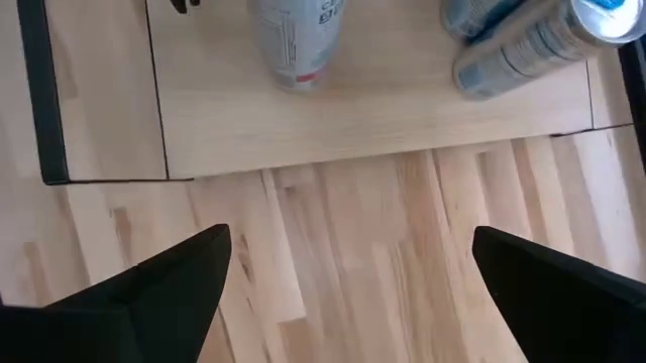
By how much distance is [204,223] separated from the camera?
35.5 centimetres

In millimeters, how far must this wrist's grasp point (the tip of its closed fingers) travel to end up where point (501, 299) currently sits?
45

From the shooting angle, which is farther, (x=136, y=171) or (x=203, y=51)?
(x=136, y=171)

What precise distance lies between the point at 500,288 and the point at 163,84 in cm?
32.2

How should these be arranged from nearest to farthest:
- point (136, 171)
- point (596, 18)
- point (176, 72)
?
point (596, 18), point (176, 72), point (136, 171)

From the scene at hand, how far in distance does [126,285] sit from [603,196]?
1.518 ft

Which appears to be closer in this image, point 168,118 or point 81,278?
point 168,118

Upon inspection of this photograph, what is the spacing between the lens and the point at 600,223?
0.367 metres

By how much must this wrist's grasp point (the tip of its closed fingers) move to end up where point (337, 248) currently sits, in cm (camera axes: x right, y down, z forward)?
(-0.2, 5.5, 25.0)

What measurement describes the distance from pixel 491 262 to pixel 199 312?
83 millimetres

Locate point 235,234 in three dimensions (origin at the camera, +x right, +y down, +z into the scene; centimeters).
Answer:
(-10.2, 5.8, 35.6)

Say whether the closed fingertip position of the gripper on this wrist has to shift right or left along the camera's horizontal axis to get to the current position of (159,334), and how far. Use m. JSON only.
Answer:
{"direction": "left", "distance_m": 0.046}

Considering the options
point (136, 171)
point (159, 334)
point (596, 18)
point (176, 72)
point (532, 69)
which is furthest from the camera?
point (136, 171)

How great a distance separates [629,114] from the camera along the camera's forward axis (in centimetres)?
36.4

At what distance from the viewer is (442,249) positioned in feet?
1.191

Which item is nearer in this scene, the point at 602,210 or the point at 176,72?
the point at 176,72

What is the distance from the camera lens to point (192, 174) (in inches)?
12.19

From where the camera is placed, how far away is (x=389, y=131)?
1.030 feet

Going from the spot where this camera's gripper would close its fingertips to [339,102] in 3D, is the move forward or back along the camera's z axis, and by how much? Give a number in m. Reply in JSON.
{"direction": "forward", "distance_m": 0.203}

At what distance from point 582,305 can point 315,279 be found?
1.022 feet

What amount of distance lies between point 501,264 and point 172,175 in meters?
0.295

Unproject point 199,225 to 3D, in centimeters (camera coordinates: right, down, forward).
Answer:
(-14.2, 4.8, 35.5)

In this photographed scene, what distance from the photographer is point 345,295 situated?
1.184 feet

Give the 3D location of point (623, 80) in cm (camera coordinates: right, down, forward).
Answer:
(32.8, -11.3, 36.2)

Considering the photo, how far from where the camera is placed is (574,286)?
6.9 cm

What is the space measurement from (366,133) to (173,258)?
255 mm

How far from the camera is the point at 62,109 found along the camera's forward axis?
0.347 meters
